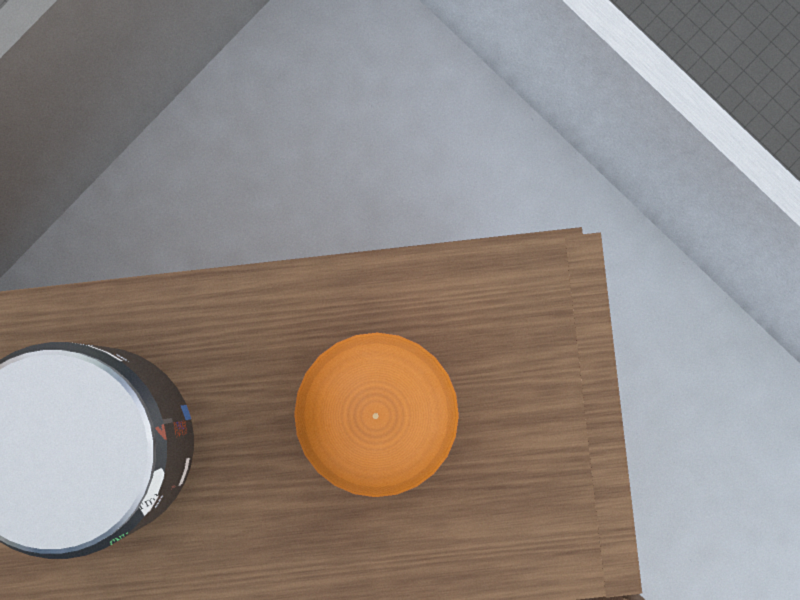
(1) what's the real distance the jar at (86, 447) to the spot at pixel (54, 111)
(Unit: centimeters)
Solution: 63.9
(2) Which lies at the greater depth: the jar at (86, 447) or the spot at pixel (54, 111)?
Solution: spot at pixel (54, 111)
(3) Let me know the depth of the spot at pixel (127, 403). (Unit: centimeters)
Solution: 87.4
